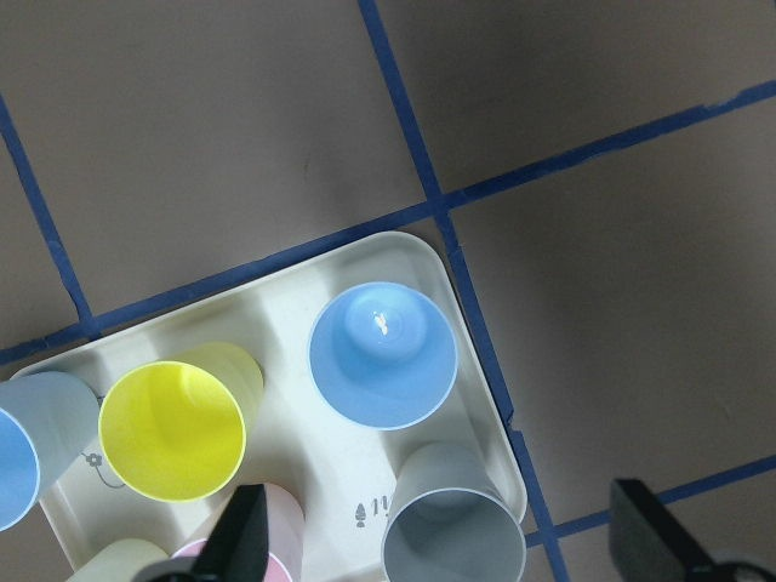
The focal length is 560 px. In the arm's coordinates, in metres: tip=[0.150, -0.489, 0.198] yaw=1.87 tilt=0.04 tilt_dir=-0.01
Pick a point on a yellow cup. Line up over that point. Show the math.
Yellow cup: pixel (170, 421)
Going straight down, the gripper lands at: (415, 343)
Error right in the picture ≈ -0.143 m
Error up in the picture ≈ -0.039 m
Picture right, in the arm's axes = (cos(yaw), sin(yaw)) = (cos(1.87), sin(1.87)) = (-0.295, 0.956)
Picture up, in the arm's axes = (-sin(yaw), cos(yaw)) = (-0.956, -0.295)
Move = error right · picture right + error up · picture up = -0.143 · (-0.295, 0.956) + (-0.039) · (-0.956, -0.295) = (0.079, -0.125) m
Target = tip + move = (0.150, -0.489) + (0.079, -0.125) = (0.229, -0.614) m
Length of the move = √(0.079² + (-0.125)²) = 0.148 m
Already lined up (within 0.02 m)? 0.148 ≥ 0.02, so no
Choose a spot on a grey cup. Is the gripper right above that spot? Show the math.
Grey cup: pixel (451, 534)
Going straight down, the gripper lands at: (415, 343)
Error right in the picture ≈ 0.022 m
Error up in the picture ≈ -0.118 m
Picture right, in the arm's axes = (cos(yaw), sin(yaw)) = (cos(1.87), sin(1.87)) = (-0.295, 0.956)
Picture up, in the arm's axes = (-sin(yaw), cos(yaw)) = (-0.956, -0.295)
Move = error right · picture right + error up · picture up = 0.022 · (-0.295, 0.956) + (-0.118) · (-0.956, -0.295) = (0.106, 0.056) m
Target = tip + move = (0.150, -0.489) + (0.106, 0.056) = (0.256, -0.433) m
Length of the move = √(0.106² + 0.056²) = 0.120 m
Lined up (within 0.02 m)? 0.120 ≥ 0.02, so no
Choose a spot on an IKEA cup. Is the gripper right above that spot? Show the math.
IKEA cup: pixel (382, 354)
Going straight down, the gripper lands at: (415, 343)
Error right in the picture ≈ -0.019 m
Error up in the picture ≈ -0.009 m
Picture right, in the arm's axes = (cos(yaw), sin(yaw)) = (cos(1.87), sin(1.87)) = (-0.295, 0.956)
Picture up, in the arm's axes = (-sin(yaw), cos(yaw)) = (-0.956, -0.295)
Move = error right · picture right + error up · picture up = -0.019 · (-0.295, 0.956) + (-0.009) · (-0.956, -0.295) = (0.014, -0.016) m
Target = tip + move = (0.150, -0.489) + (0.014, -0.016) = (0.164, -0.505) m
Length of the move = √(0.014² + (-0.016)²) = 0.021 m
Lined up (within 0.02 m)? 0.021 ≥ 0.02, so no
